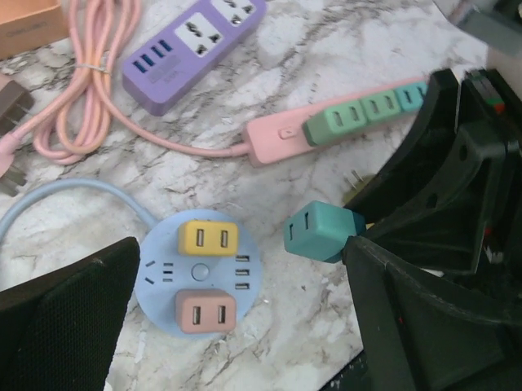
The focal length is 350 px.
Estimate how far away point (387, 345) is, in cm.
10.3
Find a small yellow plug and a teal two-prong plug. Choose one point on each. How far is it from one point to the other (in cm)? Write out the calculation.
Small yellow plug: at (209, 238), depth ≈ 25.8 cm
Teal two-prong plug: at (320, 227), depth ≈ 22.5 cm
Gap across the image ≈ 7.6 cm
Depth gap = 25.8 - 22.5 = 3.3 cm
Distance = sqrt(gap across the image^2 + depth gap^2) = sqrt(7.6^2 + 3.3^2) = 8.3 cm
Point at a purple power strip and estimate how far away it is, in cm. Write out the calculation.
Position in the image: (165, 67)
Opposite edges: (173, 21), (214, 66)
Size in the image = sqrt((214 - 173)^2 + (66 - 21)^2) = 61 px
Physical size ≈ 5.2 cm
Depth = focal length * physical size / size in the image = 350 * 5.2 / 61 = 29.8 cm
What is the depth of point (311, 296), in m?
0.36
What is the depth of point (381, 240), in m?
0.22
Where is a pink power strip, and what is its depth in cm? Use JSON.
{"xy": [274, 136], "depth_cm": 33.7}
